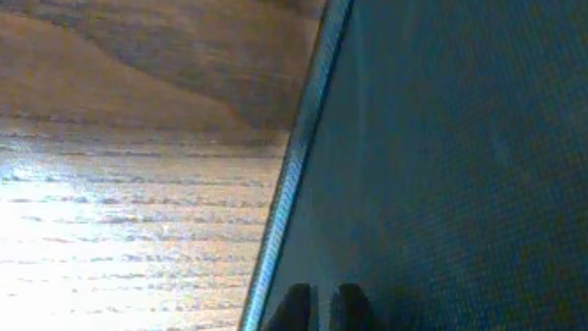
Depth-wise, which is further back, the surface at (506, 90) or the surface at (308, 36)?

surface at (308, 36)

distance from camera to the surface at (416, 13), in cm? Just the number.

8.6

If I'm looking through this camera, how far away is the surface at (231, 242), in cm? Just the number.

12.3

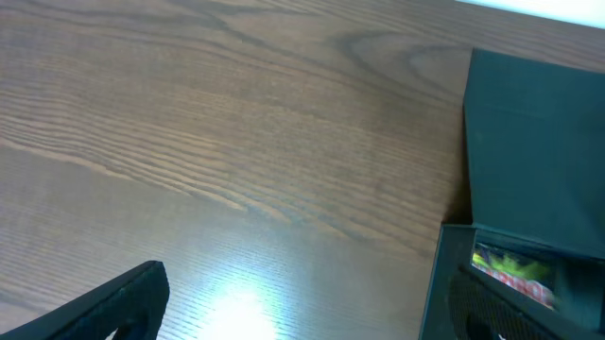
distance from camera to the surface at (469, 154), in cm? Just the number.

35.2

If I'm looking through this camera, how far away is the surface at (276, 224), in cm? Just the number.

39.4

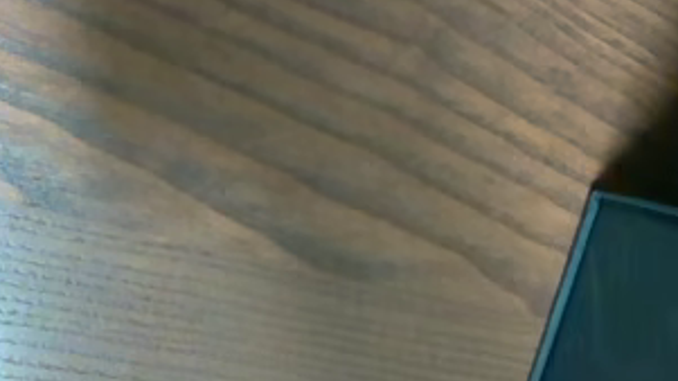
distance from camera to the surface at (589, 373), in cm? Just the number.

24.4

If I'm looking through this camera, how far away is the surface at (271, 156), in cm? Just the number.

20.2

